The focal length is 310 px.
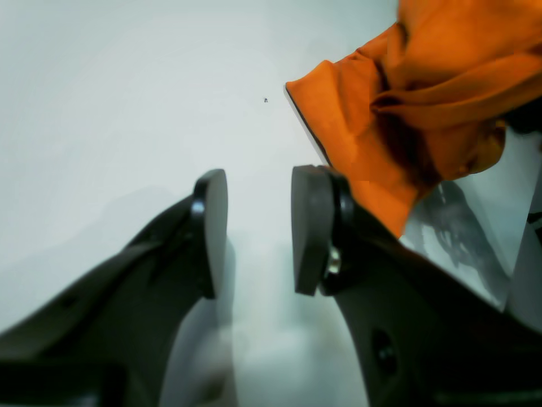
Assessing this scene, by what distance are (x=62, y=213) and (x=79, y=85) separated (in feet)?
0.237

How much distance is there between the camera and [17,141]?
0.457 feet

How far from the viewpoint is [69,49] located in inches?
6.57

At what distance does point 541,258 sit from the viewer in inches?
43.48

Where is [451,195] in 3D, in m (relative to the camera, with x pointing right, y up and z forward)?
(0.228, 0.010, 0.389)

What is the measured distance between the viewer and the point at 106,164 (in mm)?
159

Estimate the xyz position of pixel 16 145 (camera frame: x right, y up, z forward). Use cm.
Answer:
(-11.7, 2.7, 13.9)

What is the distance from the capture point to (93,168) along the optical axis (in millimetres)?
155

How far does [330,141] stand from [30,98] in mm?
213

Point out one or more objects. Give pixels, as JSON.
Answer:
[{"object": "T-shirt", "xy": [407, 113]}]

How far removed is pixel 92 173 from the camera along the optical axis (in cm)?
15.3

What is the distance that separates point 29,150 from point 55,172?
15 millimetres

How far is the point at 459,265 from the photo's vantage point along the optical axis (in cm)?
33.7

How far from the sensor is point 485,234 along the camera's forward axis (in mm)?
405

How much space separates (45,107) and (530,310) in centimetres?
126.2
